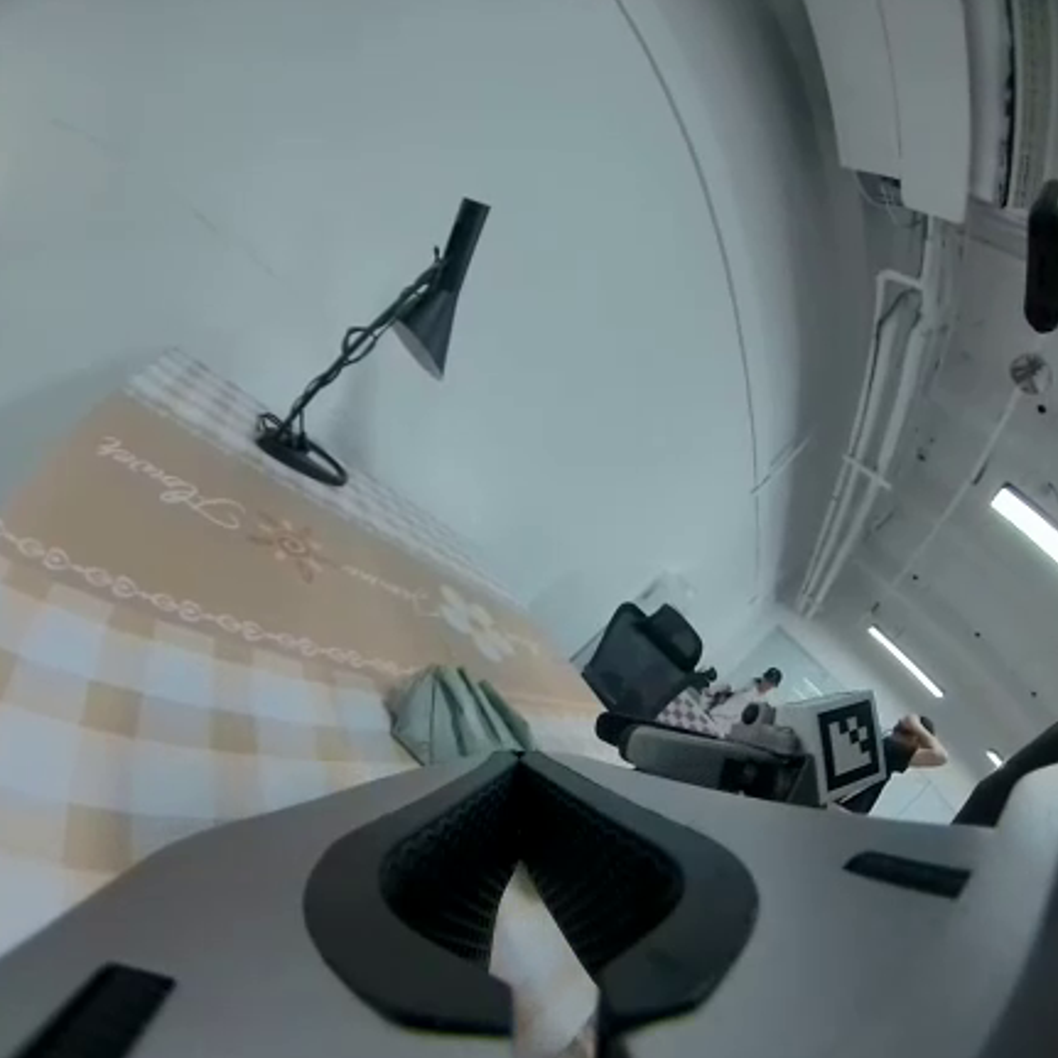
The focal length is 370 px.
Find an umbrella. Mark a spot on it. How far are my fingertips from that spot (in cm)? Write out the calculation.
Where the fingertips would meet: pixel (542, 733), depth ≈ 11.0 cm
Umbrella: pixel (452, 713), depth ≈ 28.1 cm
Forward = object depth - fingertip depth = 28.1 - 11.0 = 17.1 cm
Right of the fingertips ≈ -5.9 cm
Down from the fingertips ≈ 6.6 cm
Distance = √(forward² + right² + down²) = √(17.1² + (-5.9)² + 6.6²) = 19.3 cm
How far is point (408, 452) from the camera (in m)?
0.912
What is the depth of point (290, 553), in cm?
36.7
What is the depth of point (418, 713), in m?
0.283
